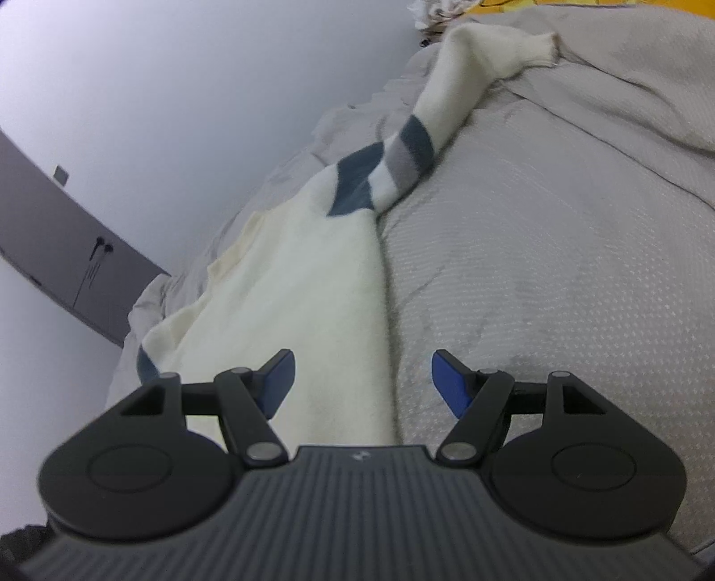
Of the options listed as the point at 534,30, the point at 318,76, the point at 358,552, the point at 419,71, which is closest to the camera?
the point at 358,552

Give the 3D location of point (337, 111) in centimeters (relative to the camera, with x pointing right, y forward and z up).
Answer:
(-6.4, 69.1, 39.6)

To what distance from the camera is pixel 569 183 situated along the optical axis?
0.237 metres

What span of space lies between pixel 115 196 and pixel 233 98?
0.784 metres

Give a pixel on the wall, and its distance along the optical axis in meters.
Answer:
(157, 90), 0.935 meters

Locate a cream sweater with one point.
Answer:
(291,286)

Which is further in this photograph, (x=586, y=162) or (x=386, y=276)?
(x=386, y=276)

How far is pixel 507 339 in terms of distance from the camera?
209 millimetres

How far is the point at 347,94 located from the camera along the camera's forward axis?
3.482 ft

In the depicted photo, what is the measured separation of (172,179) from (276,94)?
23.63 inches

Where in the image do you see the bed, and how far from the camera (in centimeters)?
[536, 268], 22.2 centimeters

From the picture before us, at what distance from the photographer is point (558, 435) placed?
54mm

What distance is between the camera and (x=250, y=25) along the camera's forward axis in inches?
32.94

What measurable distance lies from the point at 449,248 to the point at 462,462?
0.835 ft

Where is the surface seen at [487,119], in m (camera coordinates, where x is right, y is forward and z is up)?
(0.151, 0.353, 0.200)

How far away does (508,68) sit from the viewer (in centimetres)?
31.9

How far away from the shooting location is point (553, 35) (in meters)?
0.261

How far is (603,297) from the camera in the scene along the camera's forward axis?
0.568 ft

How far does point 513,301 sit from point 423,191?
185mm

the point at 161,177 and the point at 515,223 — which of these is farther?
the point at 161,177
